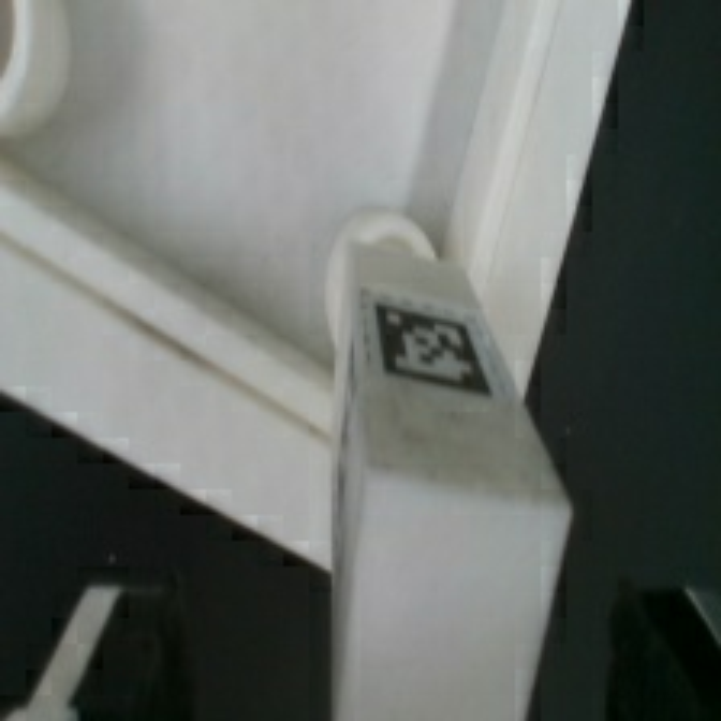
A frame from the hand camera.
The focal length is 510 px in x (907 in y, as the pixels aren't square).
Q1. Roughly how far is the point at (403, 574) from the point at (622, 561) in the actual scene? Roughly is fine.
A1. They're about 0.17 m apart.

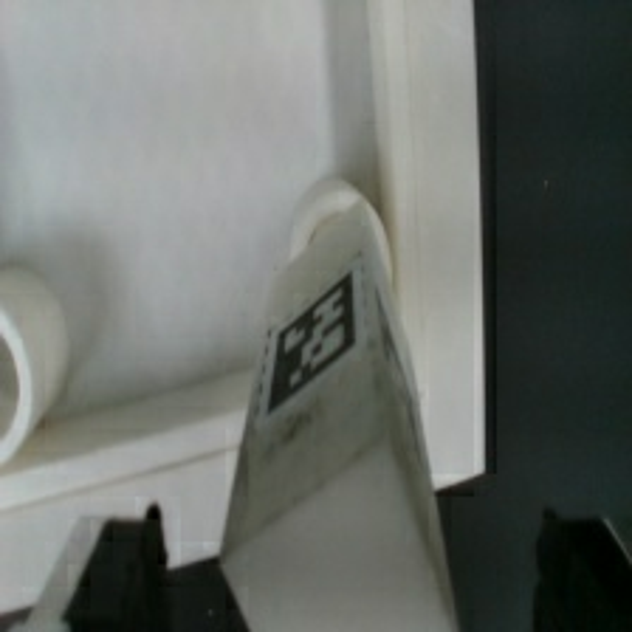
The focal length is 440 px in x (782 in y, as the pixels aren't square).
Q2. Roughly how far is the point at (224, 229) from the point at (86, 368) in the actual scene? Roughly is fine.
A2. They're about 0.06 m apart.

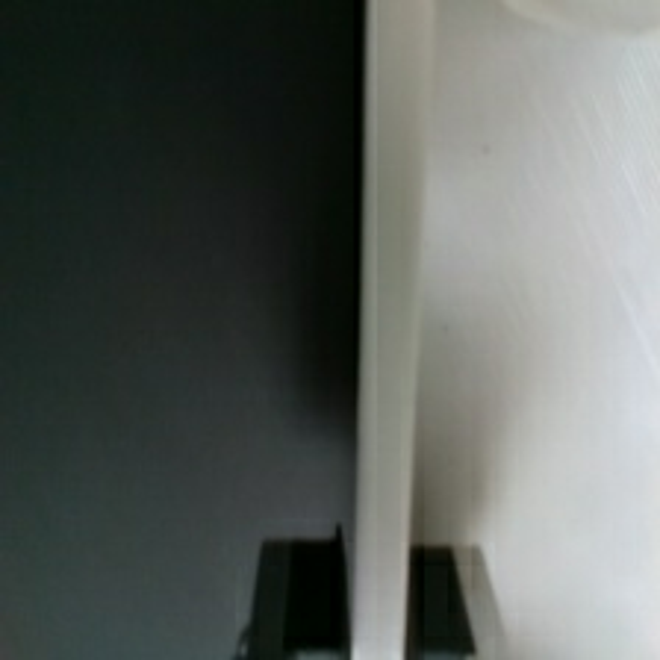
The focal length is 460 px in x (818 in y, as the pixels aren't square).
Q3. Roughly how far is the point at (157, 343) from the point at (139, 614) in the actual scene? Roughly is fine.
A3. They're about 0.04 m apart.

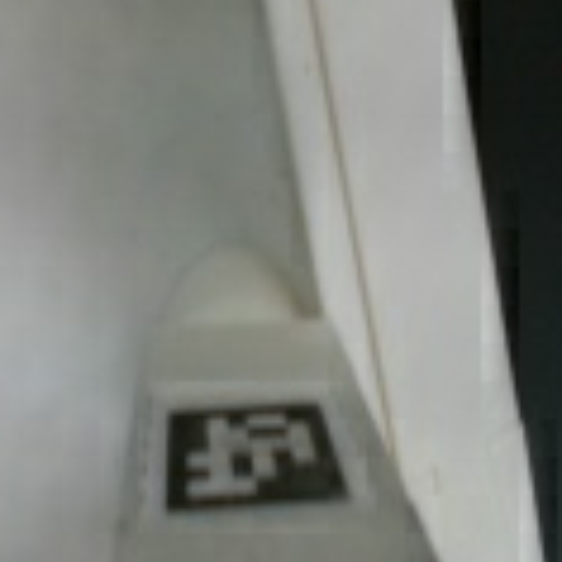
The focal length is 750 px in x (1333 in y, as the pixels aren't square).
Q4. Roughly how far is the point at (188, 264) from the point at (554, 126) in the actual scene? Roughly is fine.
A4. They're about 0.07 m apart.

